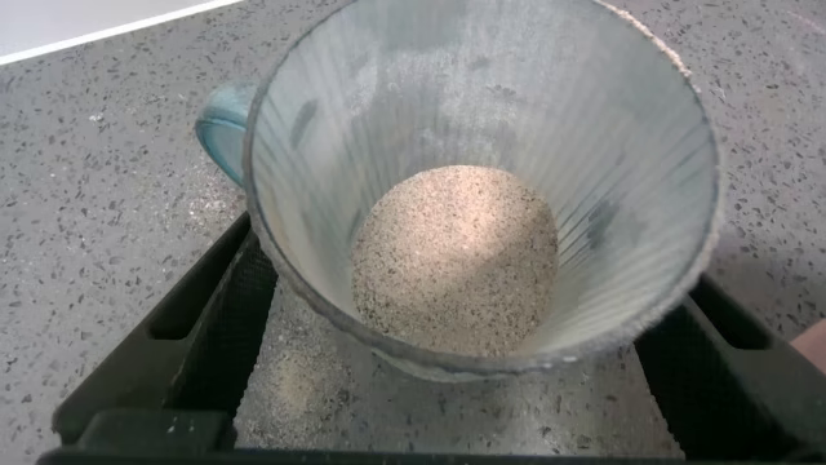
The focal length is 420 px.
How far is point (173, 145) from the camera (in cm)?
20.6
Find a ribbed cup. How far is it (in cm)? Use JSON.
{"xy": [607, 142], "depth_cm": 10.3}
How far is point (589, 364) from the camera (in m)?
0.159
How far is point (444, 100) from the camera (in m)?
0.127
